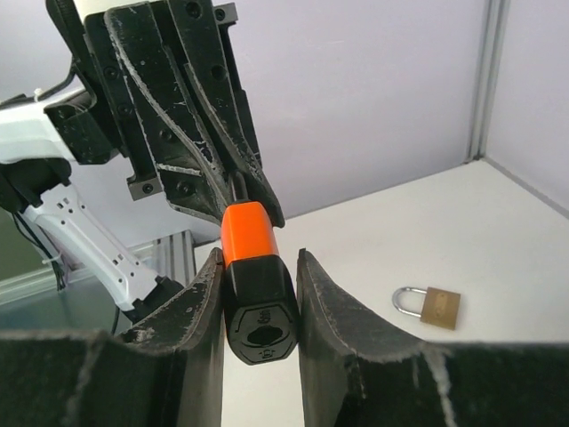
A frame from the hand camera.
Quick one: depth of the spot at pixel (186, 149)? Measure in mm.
195 millimetres
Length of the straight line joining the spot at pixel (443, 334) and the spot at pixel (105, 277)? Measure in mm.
502 millimetres
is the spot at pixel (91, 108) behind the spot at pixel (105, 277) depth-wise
No
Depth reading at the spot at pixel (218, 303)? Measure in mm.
98 millimetres
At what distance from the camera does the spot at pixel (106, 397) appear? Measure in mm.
36 millimetres
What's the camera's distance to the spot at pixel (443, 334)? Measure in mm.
588 millimetres
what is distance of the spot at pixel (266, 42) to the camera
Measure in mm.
707 millimetres
